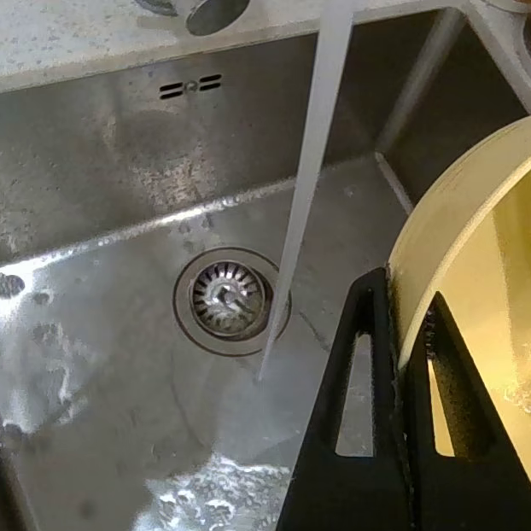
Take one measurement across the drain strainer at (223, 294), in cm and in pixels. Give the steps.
True size: about 11.2 cm
Edges: (214, 352), (231, 248)
Size in the image = sqrt((231 - 214)^2 + (352 - 248)^2) = 105 px
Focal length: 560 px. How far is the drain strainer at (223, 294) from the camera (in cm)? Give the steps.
Depth = focal length * true size / size in the image = 560 * 11.2 / 105 = 59.7 cm
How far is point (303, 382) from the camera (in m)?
0.563
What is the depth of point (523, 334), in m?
0.186
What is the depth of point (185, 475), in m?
0.506
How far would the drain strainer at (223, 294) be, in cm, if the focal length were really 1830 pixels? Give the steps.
Depth = focal length * true size / size in the image = 1830 * 11.2 / 105 = 195.2 cm
